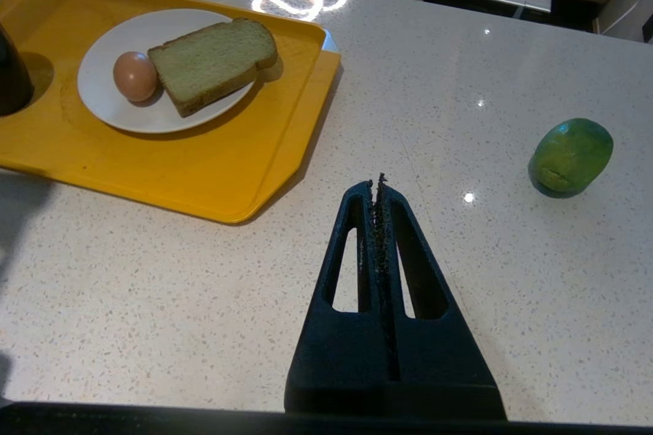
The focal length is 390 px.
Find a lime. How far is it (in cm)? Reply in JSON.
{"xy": [573, 152], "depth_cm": 33.5}
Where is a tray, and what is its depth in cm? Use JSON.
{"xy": [207, 171], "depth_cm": 38.1}
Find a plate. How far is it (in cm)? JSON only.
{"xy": [152, 28], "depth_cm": 46.3}
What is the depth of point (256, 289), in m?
0.326
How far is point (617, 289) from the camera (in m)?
0.340
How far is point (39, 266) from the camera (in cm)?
33.2
